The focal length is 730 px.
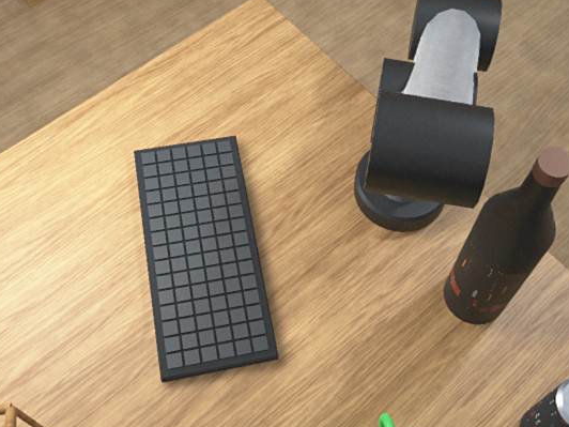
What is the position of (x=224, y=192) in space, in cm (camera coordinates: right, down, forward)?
(-7.4, -2.6, 91.7)

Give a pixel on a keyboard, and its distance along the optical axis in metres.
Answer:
(202, 259), 0.874 metres

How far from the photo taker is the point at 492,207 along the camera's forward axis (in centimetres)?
68.9

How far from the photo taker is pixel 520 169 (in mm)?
1687

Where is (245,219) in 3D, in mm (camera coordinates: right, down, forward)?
(-47, 8, 898)

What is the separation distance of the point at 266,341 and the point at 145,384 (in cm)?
14.0

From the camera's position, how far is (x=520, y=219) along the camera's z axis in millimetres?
657

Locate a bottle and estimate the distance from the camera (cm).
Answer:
(507, 242), 67.6 cm

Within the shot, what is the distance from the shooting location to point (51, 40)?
186.4cm

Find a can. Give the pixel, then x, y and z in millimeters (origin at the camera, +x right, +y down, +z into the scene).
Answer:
[566,415], at (264, 190, 666)

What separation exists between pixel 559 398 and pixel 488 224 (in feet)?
0.586

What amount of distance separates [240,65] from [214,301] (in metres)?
0.355

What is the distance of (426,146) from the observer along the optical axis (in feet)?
1.957

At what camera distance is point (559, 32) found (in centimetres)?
188.4

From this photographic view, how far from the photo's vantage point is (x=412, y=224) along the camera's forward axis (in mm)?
883

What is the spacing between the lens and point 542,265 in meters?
0.882

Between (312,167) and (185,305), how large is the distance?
245 mm
